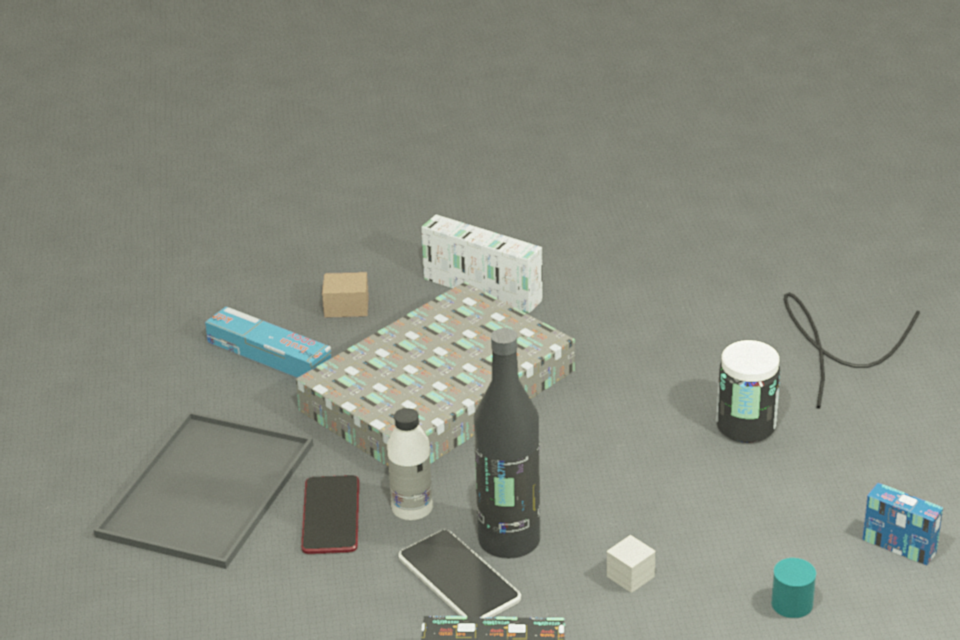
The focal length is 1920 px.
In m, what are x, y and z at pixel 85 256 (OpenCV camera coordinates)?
(-0.593, -0.095, 2.885)

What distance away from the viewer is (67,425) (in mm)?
2543

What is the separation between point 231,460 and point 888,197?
1.13 metres

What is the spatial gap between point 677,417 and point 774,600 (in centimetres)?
37.6

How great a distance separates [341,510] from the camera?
2.37 metres

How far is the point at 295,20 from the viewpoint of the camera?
139.00 inches

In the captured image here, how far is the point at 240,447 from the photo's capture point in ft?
8.17

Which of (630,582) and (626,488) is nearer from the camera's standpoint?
(630,582)

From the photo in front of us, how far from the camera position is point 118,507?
2391 mm

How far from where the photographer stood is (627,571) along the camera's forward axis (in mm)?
2235

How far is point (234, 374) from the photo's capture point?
2.63 meters

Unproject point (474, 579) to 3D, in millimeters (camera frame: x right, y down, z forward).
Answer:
(-6, 306, 2262)

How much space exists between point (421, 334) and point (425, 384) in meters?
0.11

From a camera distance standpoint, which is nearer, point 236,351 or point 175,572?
point 175,572

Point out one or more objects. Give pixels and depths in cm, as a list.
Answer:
- block [630, 564]: 222.9 cm
- phone [330, 514]: 236.6 cm

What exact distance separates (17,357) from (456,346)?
2.039 ft

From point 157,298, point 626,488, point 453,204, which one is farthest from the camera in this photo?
point 453,204

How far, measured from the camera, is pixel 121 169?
10.162 feet
